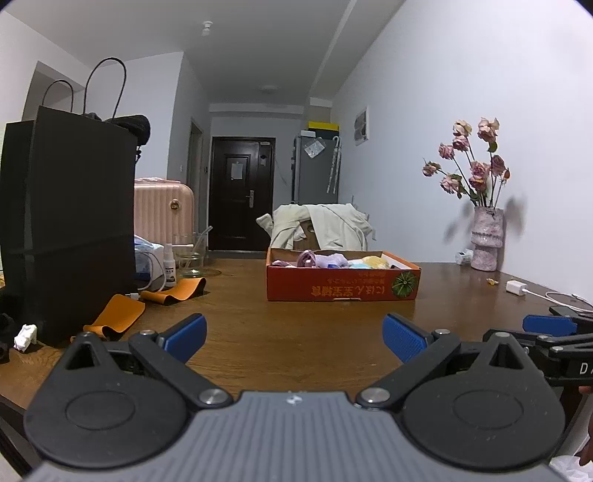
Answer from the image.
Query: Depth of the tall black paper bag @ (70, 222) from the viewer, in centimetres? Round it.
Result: 30 centimetres
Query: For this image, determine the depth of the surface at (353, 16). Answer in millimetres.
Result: 1683 millimetres
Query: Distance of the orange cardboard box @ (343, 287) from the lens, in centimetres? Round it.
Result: 54 centimetres
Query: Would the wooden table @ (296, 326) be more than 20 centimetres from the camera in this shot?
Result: yes
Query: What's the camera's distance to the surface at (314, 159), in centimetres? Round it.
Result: 327 centimetres
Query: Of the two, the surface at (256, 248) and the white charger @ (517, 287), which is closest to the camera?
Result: the white charger @ (517, 287)
